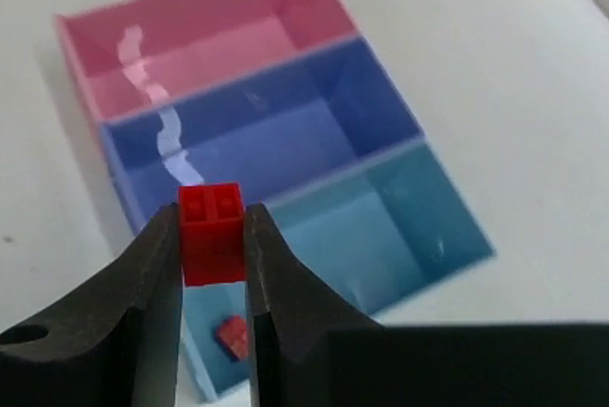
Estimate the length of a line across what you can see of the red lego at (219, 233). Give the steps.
Physical span ≈ 1.2 cm
Endpoints: (180, 235), (242, 233)
Apparent span = √((242 − 180)² + (235 − 233)²) = 62 px
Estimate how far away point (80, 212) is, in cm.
36.7
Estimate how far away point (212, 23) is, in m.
0.41
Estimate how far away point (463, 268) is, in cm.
31.1
